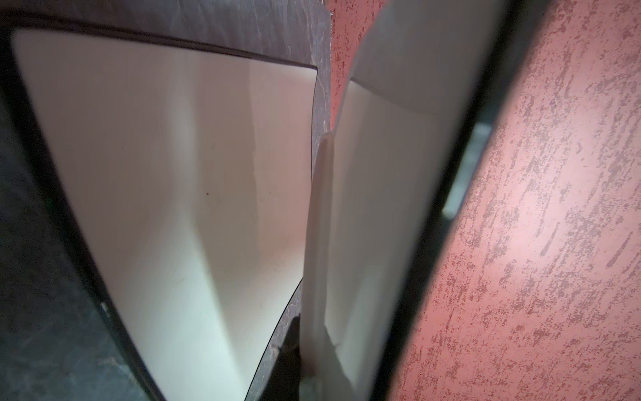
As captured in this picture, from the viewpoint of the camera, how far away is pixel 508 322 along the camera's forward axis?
1.526 feet

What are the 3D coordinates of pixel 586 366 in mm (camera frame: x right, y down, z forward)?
(536, 312, 450)

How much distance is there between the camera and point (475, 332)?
1.641 feet

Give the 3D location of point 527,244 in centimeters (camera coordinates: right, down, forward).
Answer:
(36.8, 7.5, 39.5)

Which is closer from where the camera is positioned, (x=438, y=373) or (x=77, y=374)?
(x=77, y=374)

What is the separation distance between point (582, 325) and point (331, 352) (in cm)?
62.5

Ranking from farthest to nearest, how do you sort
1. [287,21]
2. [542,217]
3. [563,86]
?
1. [542,217]
2. [563,86]
3. [287,21]

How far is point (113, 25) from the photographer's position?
0.272 feet

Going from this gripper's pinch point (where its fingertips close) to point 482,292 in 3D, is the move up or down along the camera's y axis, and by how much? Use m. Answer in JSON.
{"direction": "down", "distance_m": 0.127}

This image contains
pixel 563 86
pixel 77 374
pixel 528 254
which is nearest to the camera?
pixel 77 374

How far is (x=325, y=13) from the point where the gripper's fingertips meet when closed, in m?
0.359

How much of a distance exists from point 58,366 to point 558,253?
1.930ft

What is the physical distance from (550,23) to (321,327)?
440mm

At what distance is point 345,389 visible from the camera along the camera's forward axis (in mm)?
58

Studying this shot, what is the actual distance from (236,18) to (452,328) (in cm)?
64.5

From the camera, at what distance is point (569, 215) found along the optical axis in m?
0.359

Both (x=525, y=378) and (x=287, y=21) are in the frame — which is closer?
(x=287, y=21)

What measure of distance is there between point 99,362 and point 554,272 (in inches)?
23.46

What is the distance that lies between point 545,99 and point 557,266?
0.271 metres

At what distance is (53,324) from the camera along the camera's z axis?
7.7cm

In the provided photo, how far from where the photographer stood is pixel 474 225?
411 millimetres

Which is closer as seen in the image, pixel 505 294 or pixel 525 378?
pixel 505 294

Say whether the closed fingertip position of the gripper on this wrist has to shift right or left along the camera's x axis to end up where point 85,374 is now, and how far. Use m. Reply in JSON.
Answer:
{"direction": "left", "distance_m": 0.089}

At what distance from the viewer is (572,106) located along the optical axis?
0.310m

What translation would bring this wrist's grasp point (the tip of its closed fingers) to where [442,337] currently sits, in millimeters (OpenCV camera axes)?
(297, 256, 441)

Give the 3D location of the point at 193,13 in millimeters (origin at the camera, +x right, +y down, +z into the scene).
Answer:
(-63, -88, 114)

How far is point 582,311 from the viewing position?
40.9 centimetres
